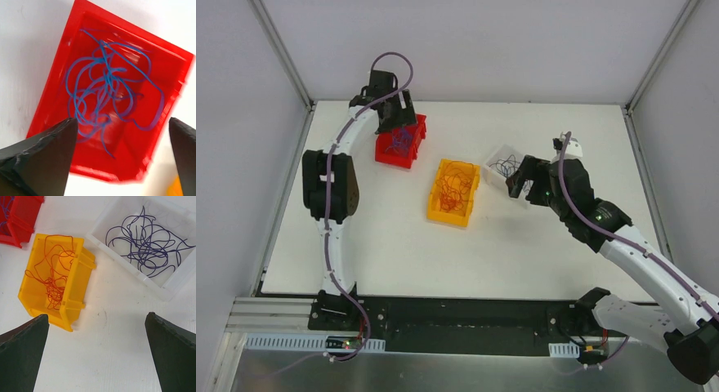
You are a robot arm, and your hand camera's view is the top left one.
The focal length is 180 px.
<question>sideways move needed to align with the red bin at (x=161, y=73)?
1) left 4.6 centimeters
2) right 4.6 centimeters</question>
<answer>2)</answer>
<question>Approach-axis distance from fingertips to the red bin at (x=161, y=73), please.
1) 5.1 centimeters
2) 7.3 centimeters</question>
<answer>2)</answer>
